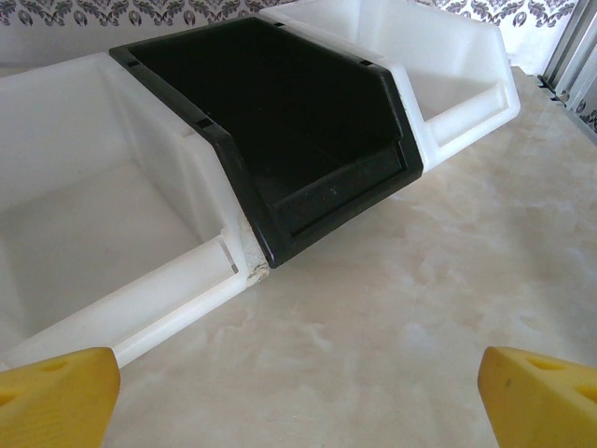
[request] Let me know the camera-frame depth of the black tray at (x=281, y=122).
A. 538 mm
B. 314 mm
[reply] B
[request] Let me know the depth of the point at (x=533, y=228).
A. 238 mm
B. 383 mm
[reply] A
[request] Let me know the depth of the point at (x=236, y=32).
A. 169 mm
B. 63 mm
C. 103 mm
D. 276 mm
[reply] D
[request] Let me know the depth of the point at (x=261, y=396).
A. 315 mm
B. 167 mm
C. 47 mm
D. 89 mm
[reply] B
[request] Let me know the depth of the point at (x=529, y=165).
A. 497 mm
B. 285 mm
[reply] B
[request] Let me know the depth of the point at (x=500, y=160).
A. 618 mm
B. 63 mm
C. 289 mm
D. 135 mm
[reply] C
